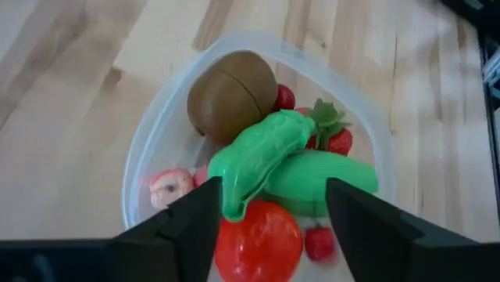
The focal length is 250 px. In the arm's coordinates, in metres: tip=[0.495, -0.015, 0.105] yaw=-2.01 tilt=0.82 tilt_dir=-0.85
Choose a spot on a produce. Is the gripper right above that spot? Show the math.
Produce: at (258, 153)
Spot straight below the gripper: (258, 195)
Offset right in the image ~ -0.001 m
Offset up in the image ~ 0.022 m
Image right, in the arm's axes = (cos(yaw), sin(yaw)) = (cos(-2.01), sin(-2.01)) = (-0.425, -0.905)
Image up, in the arm's axes = (-sin(yaw), cos(yaw)) = (0.905, -0.425)
Move = offset right * image right + offset up * image up = -0.001 * (-0.425, -0.905) + 0.022 * (0.905, -0.425) = (0.020, -0.008) m
Target = tip + move = (0.495, -0.015) + (0.020, -0.008) = (0.515, -0.023) m
Distance to move = sqrt(0.020**2 + (-0.008)**2) = 0.022 m
Lined up (within 0.02 m)? 0.022 >= 0.02, so no
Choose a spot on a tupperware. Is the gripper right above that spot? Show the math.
Tupperware: at (156, 134)
Spot straight below the gripper: (258, 195)
Offset right in the image ~ -0.050 m
Offset up in the image ~ 0.048 m
Image right, in the arm's axes = (cos(yaw), sin(yaw)) = (cos(-2.01), sin(-2.01)) = (-0.425, -0.905)
Image up, in the arm's axes = (-sin(yaw), cos(yaw)) = (0.905, -0.425)
Move = offset right * image right + offset up * image up = -0.050 * (-0.425, -0.905) + 0.048 * (0.905, -0.425) = (0.065, 0.025) m
Target = tip + move = (0.495, -0.015) + (0.065, 0.025) = (0.560, 0.010) m
Distance to move = sqrt(0.065**2 + 0.025**2) = 0.070 m
Lined up (within 0.02 m)? 0.070 >= 0.02, so no
